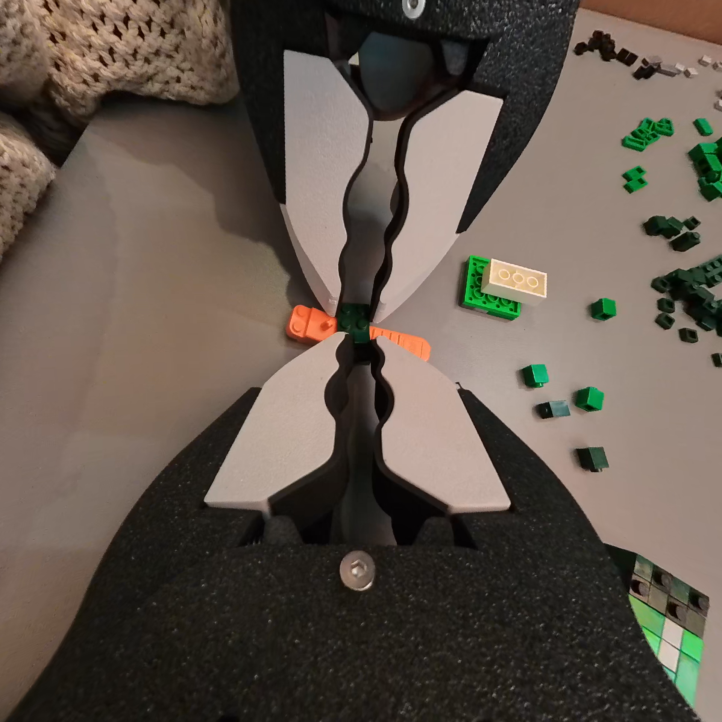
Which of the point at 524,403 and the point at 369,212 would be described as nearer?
the point at 524,403

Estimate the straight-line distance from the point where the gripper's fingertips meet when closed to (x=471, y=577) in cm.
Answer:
10.6

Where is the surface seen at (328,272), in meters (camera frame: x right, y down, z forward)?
(-0.014, -0.037, 0.128)

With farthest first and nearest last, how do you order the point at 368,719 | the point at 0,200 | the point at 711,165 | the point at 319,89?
the point at 711,165
the point at 0,200
the point at 319,89
the point at 368,719

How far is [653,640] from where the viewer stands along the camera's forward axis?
0.385ft

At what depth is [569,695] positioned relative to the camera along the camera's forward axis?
0.04 meters

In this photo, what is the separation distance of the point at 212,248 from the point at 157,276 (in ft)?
0.10

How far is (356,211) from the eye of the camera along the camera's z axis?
7.29 inches

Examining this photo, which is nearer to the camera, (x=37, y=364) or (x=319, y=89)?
(x=319, y=89)

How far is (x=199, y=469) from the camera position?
69mm

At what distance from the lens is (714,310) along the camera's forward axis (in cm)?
18.1

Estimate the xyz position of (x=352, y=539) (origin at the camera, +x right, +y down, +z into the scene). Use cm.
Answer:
(-0.4, 7.7, 13.1)

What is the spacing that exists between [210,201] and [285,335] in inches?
3.71

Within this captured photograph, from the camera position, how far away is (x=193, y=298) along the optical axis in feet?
0.51

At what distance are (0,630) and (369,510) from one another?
13.9cm

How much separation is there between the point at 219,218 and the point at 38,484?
14.9 centimetres

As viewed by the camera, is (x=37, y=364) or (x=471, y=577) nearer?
(x=471, y=577)

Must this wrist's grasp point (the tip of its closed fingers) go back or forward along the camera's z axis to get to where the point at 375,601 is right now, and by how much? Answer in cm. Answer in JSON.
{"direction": "back", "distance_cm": 9.7}

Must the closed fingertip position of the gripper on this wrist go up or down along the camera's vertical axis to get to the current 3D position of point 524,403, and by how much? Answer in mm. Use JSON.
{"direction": "down", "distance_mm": 32}

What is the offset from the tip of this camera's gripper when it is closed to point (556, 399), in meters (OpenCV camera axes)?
(0.105, 0.030, 0.019)

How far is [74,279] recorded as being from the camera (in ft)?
0.50

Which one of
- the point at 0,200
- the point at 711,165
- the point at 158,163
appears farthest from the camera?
the point at 711,165

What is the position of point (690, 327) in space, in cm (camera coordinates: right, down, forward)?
(20.4, -2.1, 18.7)

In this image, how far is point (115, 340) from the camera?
0.14m

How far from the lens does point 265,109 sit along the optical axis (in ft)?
0.31

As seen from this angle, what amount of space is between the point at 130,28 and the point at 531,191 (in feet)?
0.80

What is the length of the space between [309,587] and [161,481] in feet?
0.14
